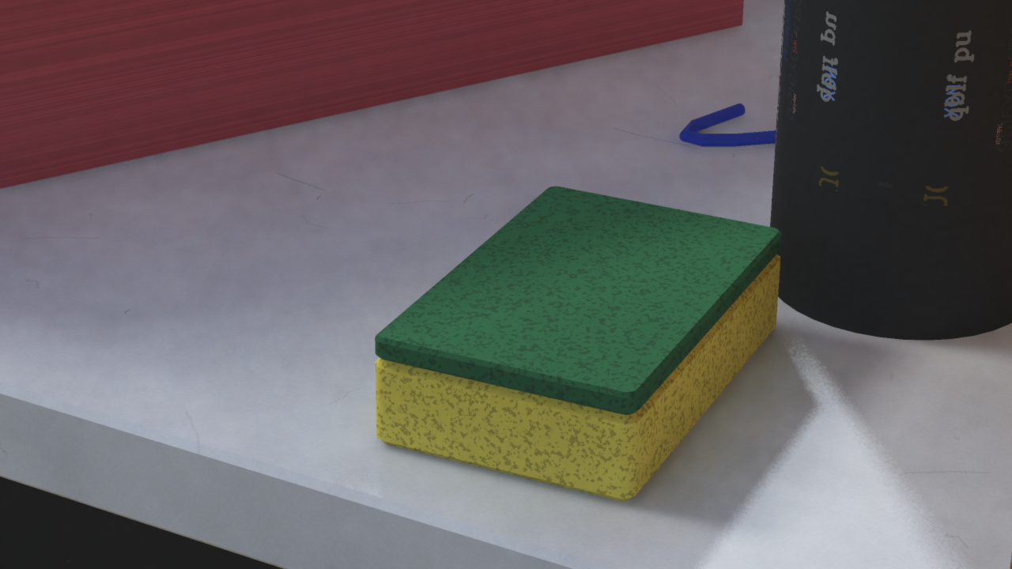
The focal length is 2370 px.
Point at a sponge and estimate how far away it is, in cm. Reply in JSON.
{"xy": [579, 341], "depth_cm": 57.7}
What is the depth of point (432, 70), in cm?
80.8
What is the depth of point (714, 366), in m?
0.604
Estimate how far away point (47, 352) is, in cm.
63.5
